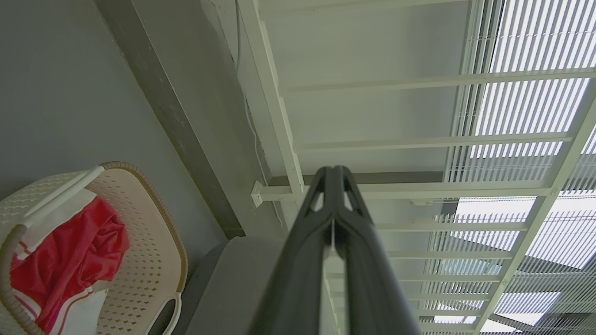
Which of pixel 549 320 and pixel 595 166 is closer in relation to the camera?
pixel 595 166

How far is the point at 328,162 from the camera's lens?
1.19 m

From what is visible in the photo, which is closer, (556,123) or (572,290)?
(556,123)

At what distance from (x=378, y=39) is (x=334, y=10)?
12.97 inches

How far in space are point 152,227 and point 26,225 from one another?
24.5 centimetres

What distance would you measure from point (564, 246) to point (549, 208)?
624mm

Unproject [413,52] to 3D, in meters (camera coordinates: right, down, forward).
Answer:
(0.376, -0.376, 0.872)

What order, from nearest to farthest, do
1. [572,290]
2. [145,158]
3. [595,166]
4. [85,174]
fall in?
[85,174], [145,158], [595,166], [572,290]

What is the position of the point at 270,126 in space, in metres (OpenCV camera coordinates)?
(-0.106, -0.158, 1.097)

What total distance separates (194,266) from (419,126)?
90.1cm

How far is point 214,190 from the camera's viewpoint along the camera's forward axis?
0.83m

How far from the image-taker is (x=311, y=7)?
601 mm

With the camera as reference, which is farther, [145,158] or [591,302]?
[591,302]

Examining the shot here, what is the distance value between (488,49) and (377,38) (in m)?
0.34

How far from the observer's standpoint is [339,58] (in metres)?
0.93

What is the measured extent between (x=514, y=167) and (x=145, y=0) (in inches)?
49.24

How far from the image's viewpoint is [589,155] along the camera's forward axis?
3.131 feet

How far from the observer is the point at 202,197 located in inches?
33.62

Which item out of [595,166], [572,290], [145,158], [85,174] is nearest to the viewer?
[85,174]

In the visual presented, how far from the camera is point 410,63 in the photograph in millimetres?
899

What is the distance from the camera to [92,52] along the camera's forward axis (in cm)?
53.3

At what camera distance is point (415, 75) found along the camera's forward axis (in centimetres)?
92.3

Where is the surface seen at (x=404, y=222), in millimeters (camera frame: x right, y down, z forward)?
(443, 230, 1149)
